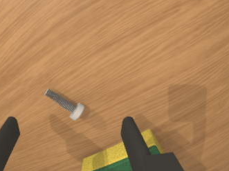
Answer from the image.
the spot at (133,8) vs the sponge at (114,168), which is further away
The sponge at (114,168).
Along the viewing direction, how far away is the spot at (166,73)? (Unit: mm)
~165 mm.
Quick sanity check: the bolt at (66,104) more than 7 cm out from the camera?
Yes.
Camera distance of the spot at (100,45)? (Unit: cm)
~15.1 cm.
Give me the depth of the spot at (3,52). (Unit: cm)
~14.5 cm.
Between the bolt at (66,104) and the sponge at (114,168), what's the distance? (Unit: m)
~0.090 m.
